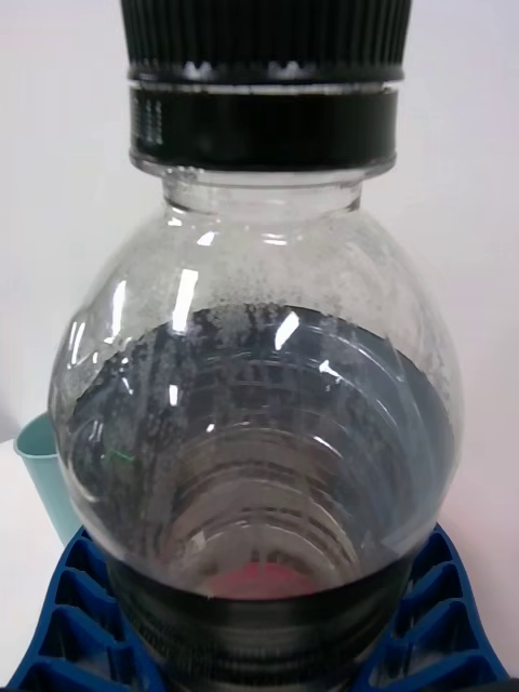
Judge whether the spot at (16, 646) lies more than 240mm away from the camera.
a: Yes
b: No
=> a
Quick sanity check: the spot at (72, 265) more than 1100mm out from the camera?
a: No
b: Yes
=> a
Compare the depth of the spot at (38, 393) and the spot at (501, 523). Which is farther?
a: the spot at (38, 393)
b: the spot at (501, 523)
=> a
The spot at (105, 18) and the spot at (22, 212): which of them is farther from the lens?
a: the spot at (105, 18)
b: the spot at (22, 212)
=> b
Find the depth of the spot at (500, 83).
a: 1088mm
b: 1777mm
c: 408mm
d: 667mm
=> c
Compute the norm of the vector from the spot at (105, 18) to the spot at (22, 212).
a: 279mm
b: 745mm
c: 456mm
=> a
